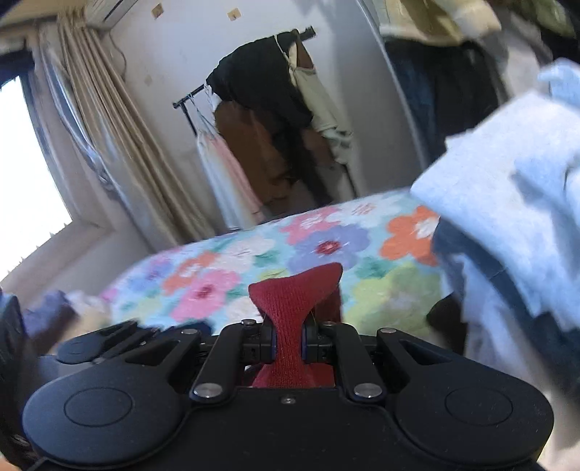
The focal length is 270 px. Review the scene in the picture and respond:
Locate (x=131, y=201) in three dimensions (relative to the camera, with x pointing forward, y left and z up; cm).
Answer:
(118.6, 78.7, 25.1)

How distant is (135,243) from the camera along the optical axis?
1.400m

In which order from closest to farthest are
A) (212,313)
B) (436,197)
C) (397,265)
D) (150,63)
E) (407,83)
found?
(436,197), (397,265), (212,313), (407,83), (150,63)

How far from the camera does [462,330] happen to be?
152 mm

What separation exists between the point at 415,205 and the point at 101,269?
144.1cm

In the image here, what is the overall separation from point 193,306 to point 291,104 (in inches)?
24.89

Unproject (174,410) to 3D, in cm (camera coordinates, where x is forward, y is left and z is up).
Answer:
(4.9, 2.5, -3.5)

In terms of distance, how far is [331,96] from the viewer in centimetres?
89.9

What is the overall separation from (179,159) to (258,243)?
40.88 inches

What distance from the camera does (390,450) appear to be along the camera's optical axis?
0.130 ft

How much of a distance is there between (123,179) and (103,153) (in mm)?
185

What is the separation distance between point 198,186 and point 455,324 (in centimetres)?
146.6

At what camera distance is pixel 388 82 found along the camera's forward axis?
31.41 inches

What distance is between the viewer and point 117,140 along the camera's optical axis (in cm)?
105.8

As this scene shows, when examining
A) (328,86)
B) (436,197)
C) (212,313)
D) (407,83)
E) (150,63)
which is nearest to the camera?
(436,197)

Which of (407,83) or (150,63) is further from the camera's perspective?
(150,63)

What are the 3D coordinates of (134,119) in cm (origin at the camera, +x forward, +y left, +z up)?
(116.6, 82.9, 72.1)

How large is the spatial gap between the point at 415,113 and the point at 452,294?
69.9 centimetres

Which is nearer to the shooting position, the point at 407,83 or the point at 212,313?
the point at 212,313

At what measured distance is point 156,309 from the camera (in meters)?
0.551

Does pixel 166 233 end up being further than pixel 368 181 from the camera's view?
Yes

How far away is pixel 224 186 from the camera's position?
36.64 inches

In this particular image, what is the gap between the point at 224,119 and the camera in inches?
33.79
